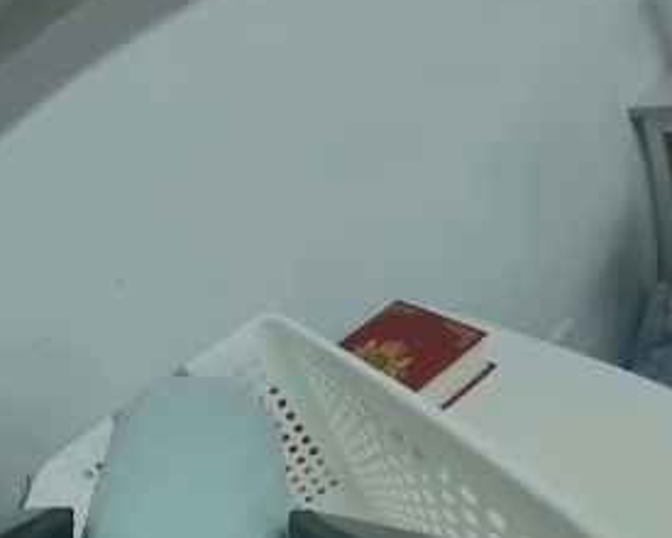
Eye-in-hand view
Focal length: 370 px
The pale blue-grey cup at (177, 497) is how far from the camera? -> ~2.8 inches
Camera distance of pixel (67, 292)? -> ~18.2 inches
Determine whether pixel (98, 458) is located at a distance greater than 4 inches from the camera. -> yes
